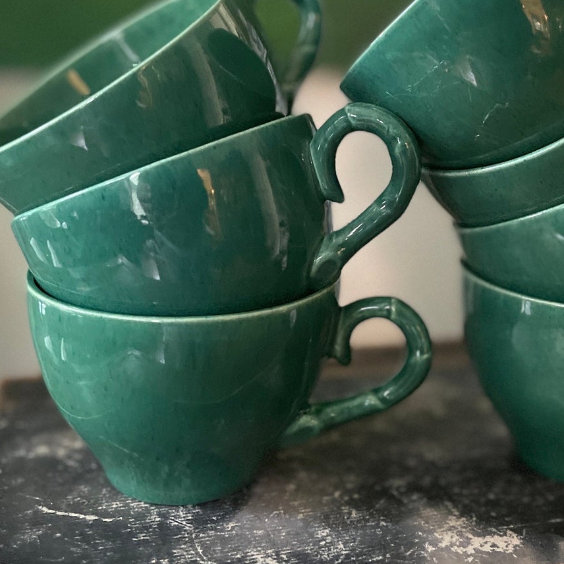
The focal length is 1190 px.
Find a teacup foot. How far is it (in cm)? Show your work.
Location: (171, 489)
Edge pixels: (111, 485), (238, 490)
Apparent size = sqrt((238 - 111)**2 + (490 - 485)**2) = 127 px
Real size ~ 3.7 cm
Depth = focal length * real size / apparent size = 1190 * 3.7 / 127 = 34.7 cm
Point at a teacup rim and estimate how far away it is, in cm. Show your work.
Location: (178, 319)
Edge pixels: (26, 294), (338, 302)
Apparent size = sqrt((338 - 26)**2 + (302 - 294)**2) = 312 px
Real size ~ 8.8 cm
Depth = focal length * real size / apparent size = 1190 * 8.8 / 312 = 33.6 cm
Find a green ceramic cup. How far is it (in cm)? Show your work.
Location: (218, 222)
Edge pixels: (31, 271), (416, 169)
Apparent size = sqrt((416 - 31)**2 + (271 - 169)**2) = 398 px
Real size ~ 10.6 cm
Depth = focal length * real size / apparent size = 1190 * 10.6 / 398 = 31.7 cm
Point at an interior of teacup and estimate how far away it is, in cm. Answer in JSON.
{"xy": [103, 63], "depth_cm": 40.5}
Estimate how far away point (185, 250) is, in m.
0.311
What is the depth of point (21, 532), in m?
0.325
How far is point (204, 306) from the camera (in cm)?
31.8
